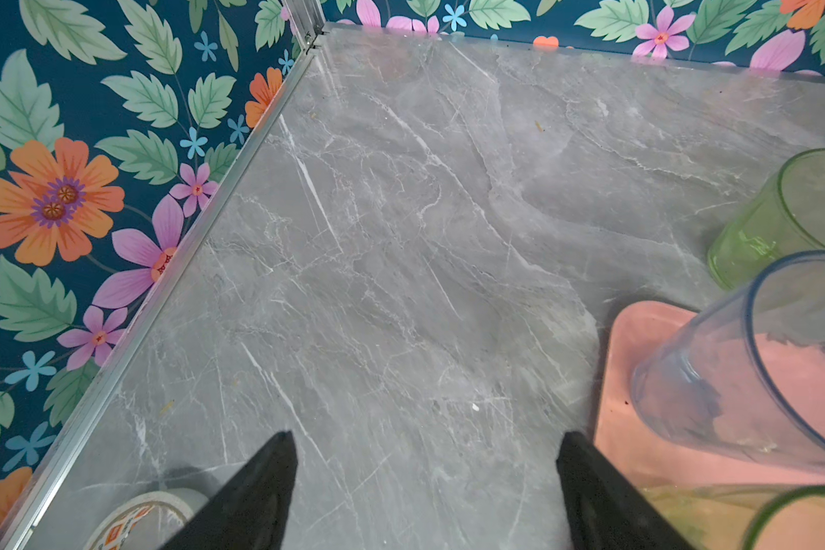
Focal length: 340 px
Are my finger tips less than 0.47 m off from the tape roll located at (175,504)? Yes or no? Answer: Yes.
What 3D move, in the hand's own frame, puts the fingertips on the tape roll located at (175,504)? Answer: Left: 0.172 m, then down: 0.160 m, then forward: 0.079 m.
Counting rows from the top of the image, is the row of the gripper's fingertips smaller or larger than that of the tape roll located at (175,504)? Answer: Smaller.
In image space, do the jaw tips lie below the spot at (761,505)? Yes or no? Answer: No.
